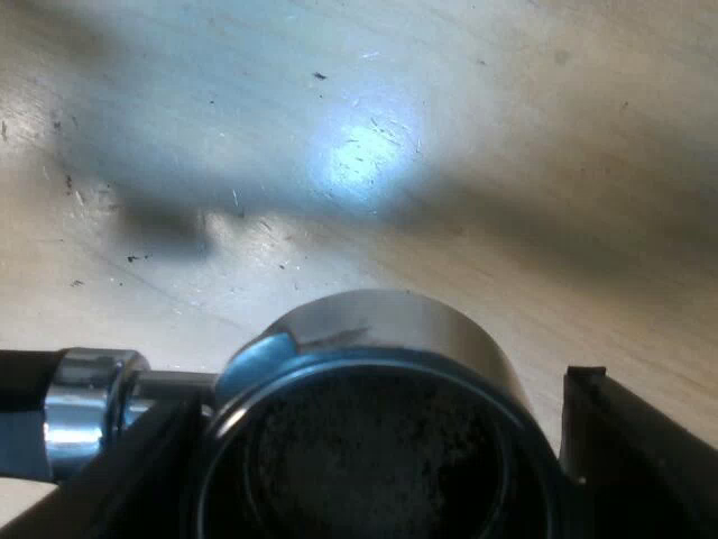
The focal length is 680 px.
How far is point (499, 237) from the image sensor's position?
10.04 inches

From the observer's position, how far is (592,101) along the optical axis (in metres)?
0.239

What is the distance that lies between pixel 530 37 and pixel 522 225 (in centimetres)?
6.5

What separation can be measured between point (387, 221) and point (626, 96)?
0.307 ft

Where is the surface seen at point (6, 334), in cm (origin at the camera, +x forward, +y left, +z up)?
(29.3, 15.4, -2.2)

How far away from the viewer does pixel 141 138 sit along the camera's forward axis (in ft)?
0.865

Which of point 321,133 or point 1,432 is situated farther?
point 321,133

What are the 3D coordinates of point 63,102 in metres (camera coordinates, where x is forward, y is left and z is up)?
(0.264, 0.117, 0.068)

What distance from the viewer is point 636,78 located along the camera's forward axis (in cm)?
23.5

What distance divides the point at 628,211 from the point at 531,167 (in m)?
0.038

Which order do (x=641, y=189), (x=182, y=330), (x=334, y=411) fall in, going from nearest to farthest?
1. (x=334, y=411)
2. (x=641, y=189)
3. (x=182, y=330)

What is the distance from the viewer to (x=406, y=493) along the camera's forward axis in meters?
0.133

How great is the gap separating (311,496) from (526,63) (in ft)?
0.560

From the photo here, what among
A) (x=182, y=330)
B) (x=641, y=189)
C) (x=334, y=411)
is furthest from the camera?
(x=182, y=330)

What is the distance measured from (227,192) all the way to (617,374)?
6.48 inches

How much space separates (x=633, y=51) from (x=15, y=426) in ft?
0.703

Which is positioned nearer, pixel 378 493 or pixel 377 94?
pixel 378 493

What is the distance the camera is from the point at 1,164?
27.4 cm

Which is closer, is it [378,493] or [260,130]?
[378,493]

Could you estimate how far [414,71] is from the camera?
0.244m

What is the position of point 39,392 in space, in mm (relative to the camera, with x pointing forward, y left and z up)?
(127, 60, -20)

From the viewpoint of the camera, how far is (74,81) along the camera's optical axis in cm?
26.1

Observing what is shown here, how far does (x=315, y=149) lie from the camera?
256mm
